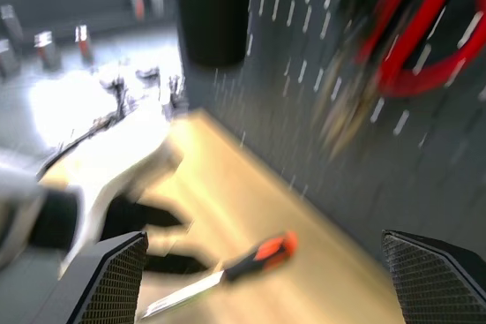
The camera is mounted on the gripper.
**Question:** Not the length, the width: how wide is the red-and-black handle seen at <278, 249> (cm)?
**Answer:** 2.5

**Question:** What is the depth value of the red-and-black handle seen at <278, 249> (cm)?
**Answer:** 37.2

